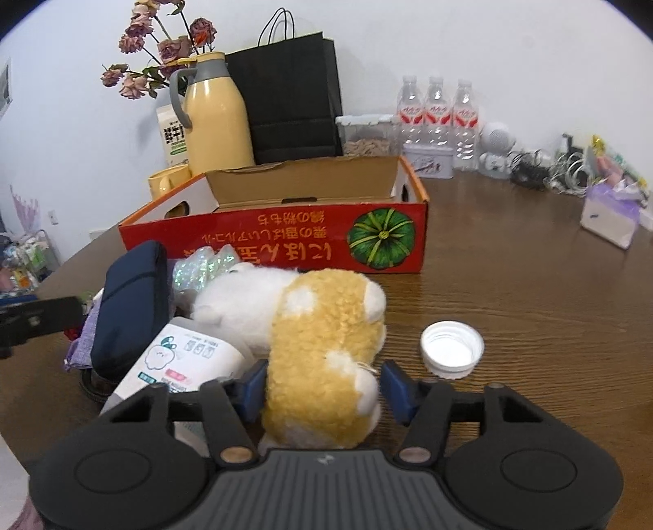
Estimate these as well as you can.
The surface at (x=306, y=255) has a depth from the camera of 27.7 centimetres.
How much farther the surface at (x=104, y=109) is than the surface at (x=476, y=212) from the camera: 32.5 centimetres.
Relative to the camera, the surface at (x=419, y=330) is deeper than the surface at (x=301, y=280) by 5.3 centimetres.
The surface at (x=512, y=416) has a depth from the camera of 7.3 centimetres.
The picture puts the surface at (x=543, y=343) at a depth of 18.6 centimetres.
